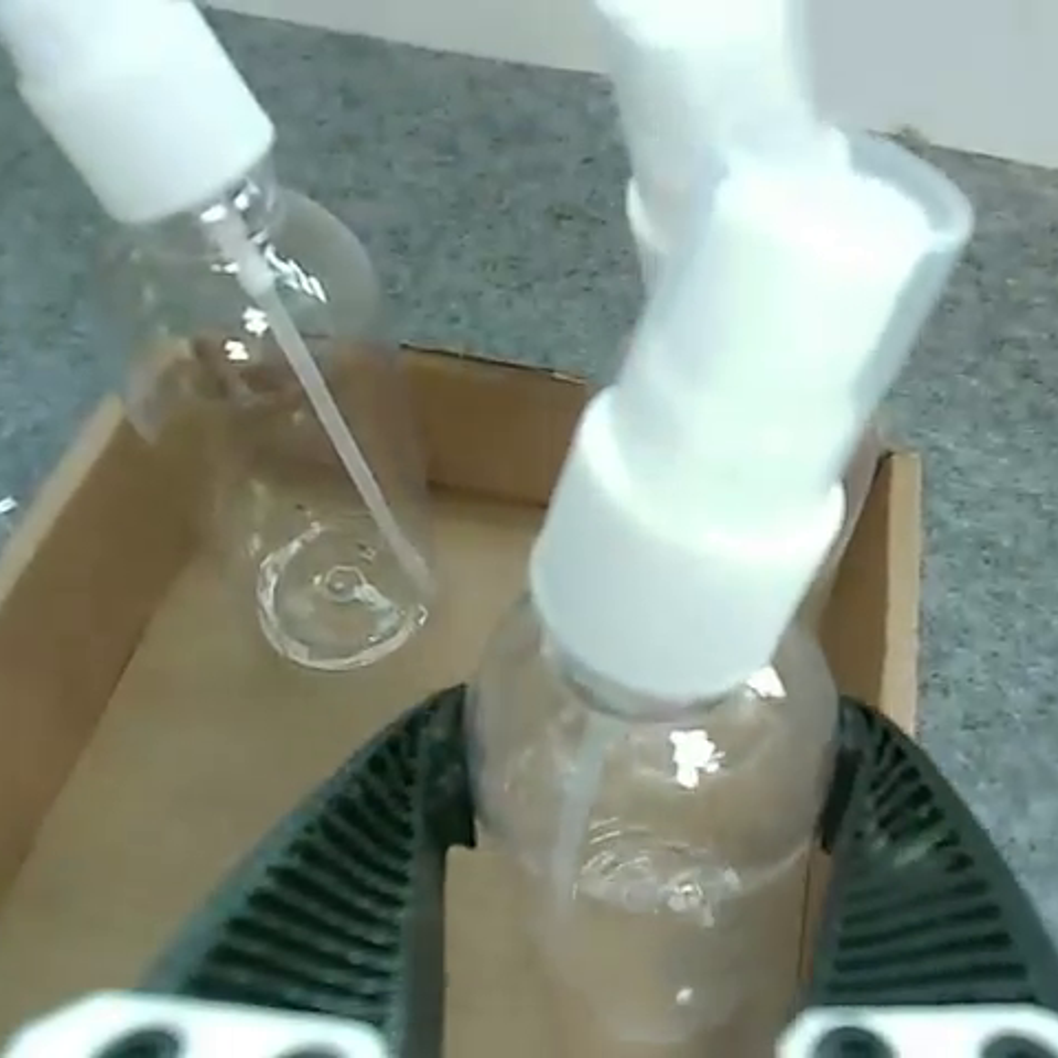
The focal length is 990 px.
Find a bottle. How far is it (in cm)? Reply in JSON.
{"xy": [239, 287], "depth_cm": 13.3}
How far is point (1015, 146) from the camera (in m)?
0.31
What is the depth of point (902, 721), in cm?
16.4
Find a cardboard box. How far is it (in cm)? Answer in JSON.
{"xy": [117, 737], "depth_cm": 19.5}
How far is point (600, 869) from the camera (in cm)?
10.6
